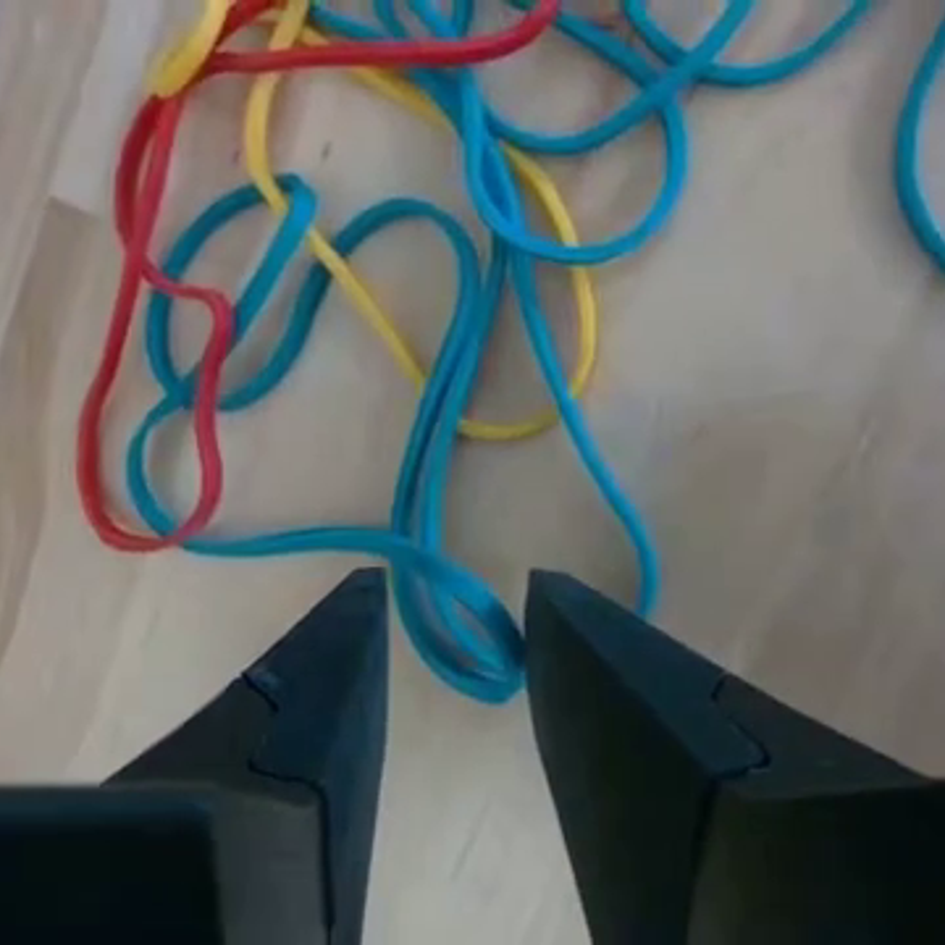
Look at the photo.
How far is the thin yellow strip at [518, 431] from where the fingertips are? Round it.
approx. 0.03 meters
